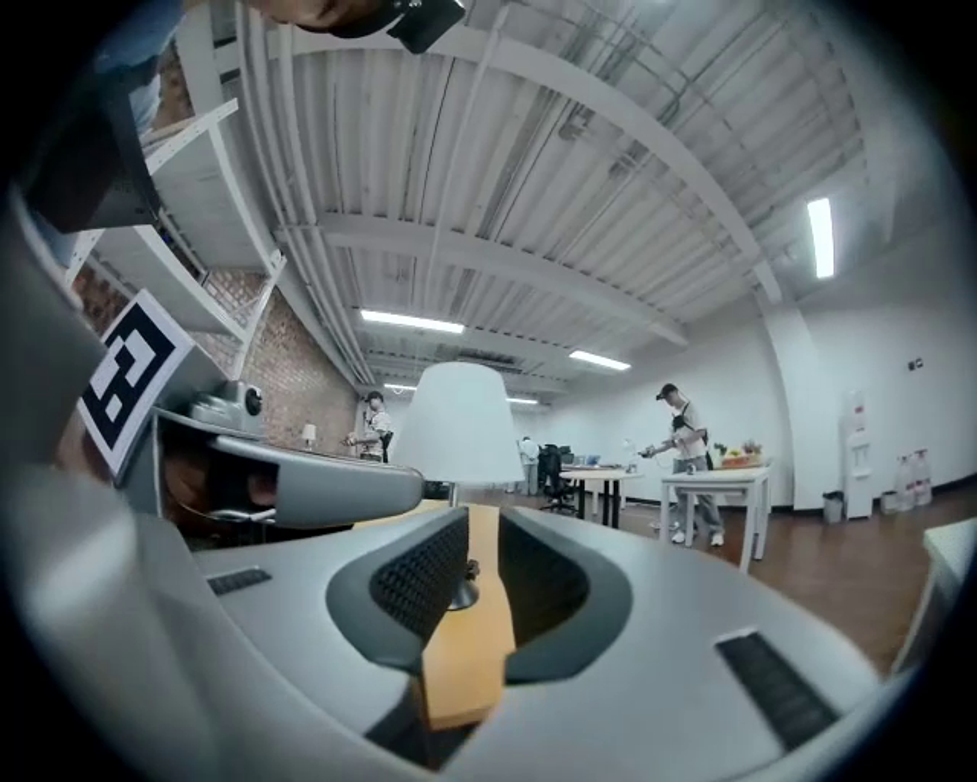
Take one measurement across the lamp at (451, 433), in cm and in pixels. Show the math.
Physical span ≈ 17.6 cm
Edge pixels: (393, 448), (511, 418)
Span in the image = √((511 - 393)² + (448 - 418)²) = 122 px
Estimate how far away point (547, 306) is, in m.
2.87
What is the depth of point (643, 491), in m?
3.29
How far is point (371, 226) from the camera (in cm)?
157.9
